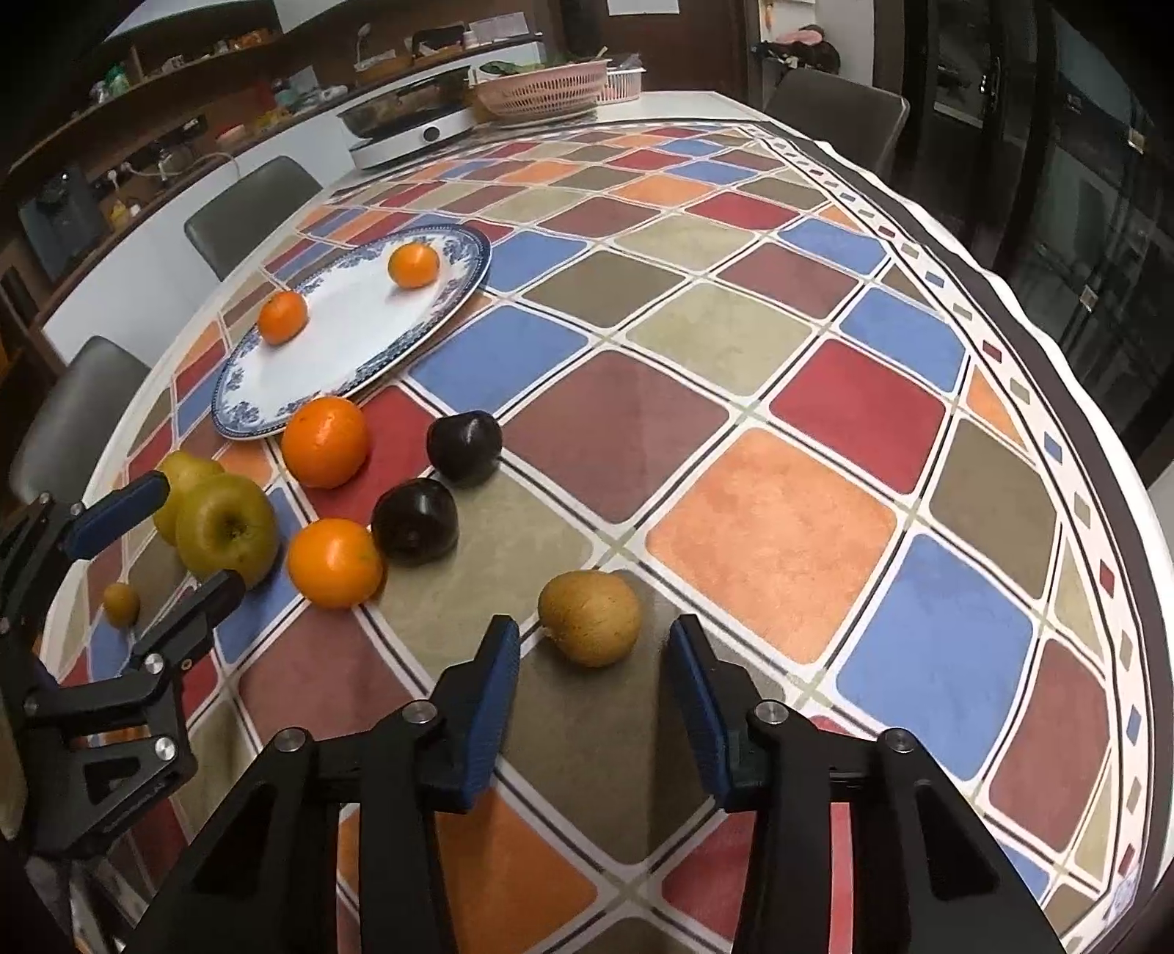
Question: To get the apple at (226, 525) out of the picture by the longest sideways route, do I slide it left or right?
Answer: right

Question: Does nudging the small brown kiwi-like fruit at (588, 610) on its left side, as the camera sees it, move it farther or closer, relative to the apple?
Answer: farther

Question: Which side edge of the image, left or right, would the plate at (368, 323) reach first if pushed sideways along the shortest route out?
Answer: left

